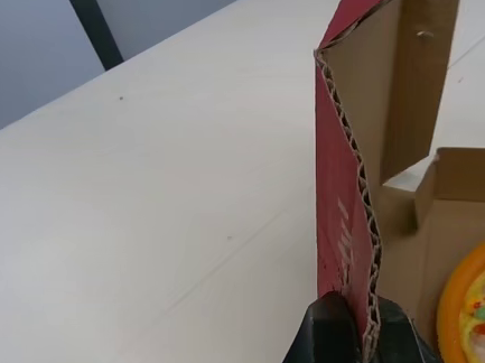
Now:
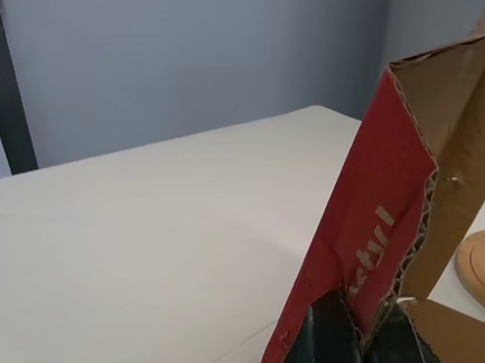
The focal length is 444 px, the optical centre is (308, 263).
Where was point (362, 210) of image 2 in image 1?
on the gripper
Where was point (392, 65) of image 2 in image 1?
on the gripper
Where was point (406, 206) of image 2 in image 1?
on the gripper
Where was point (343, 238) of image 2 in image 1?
on the gripper
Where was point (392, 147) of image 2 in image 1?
on the gripper
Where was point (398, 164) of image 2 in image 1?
on the gripper
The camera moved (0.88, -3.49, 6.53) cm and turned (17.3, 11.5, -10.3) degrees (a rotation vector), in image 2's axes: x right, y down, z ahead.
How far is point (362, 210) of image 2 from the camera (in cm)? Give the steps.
Match in image 1: it moves with the camera, so can't triangulate
Estimated depth ≈ 8.6 cm
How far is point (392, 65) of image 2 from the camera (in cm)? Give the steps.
Match in image 1: it moves with the camera, so can't triangulate
Estimated depth ≈ 8.1 cm
